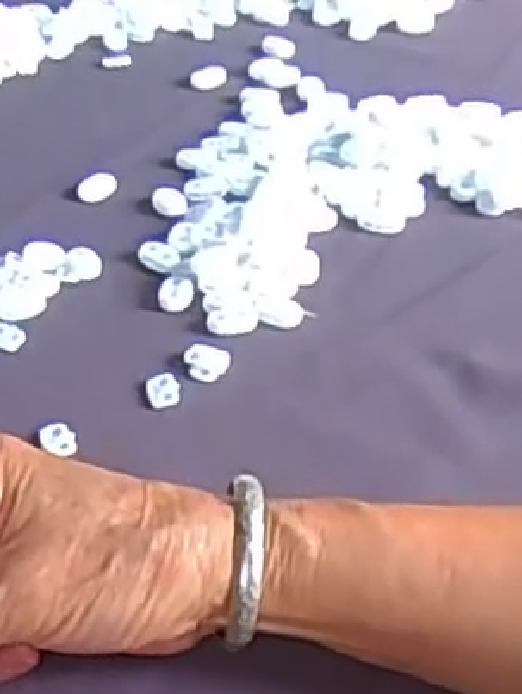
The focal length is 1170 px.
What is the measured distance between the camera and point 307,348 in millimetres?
516

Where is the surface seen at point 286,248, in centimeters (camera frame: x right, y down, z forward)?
(1.2, -4.6, 56.8)

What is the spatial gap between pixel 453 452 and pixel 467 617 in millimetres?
126

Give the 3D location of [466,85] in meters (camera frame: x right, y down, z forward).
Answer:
(0.118, -0.152, 0.718)

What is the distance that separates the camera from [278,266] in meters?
0.557

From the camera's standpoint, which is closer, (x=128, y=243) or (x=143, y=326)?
(x=143, y=326)

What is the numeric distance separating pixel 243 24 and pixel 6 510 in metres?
0.537

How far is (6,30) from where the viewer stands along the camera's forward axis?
30.90 inches

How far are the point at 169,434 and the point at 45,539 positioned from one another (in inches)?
5.87

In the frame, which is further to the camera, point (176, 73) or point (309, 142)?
point (176, 73)

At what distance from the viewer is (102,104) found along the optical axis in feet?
2.353

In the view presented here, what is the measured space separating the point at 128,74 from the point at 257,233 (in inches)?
9.13

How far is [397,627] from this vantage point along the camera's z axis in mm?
349

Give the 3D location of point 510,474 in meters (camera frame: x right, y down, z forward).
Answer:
(0.096, 0.050, 0.460)

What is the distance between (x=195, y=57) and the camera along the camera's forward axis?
2.503 ft

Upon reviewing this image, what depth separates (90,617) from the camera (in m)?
0.333

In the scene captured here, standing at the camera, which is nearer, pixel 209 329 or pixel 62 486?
pixel 62 486

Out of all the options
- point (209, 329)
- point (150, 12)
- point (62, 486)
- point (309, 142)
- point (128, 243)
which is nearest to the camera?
point (62, 486)

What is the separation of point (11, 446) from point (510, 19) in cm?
56.7

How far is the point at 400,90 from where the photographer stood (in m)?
0.704

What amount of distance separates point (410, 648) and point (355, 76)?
0.447 m

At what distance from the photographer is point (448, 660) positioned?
34.8cm

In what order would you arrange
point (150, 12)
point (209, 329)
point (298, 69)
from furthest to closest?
point (150, 12) → point (298, 69) → point (209, 329)
